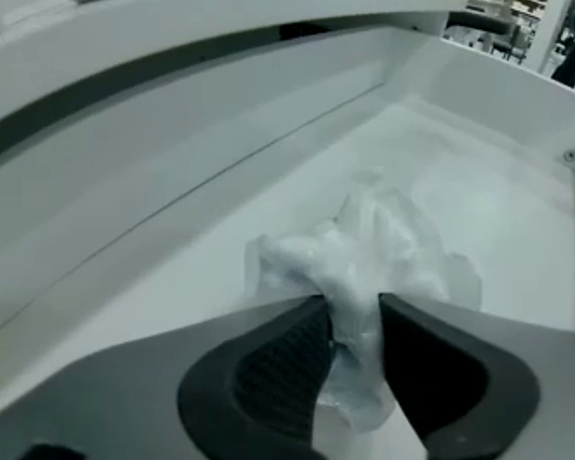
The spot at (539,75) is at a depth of 15.2 cm.
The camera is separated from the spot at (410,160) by 19.5 cm.
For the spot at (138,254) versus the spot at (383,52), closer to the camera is the spot at (138,254).
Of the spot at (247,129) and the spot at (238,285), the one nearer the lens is the spot at (238,285).
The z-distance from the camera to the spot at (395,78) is 27.4 cm.
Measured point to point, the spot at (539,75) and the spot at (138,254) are 37.4 cm apart.
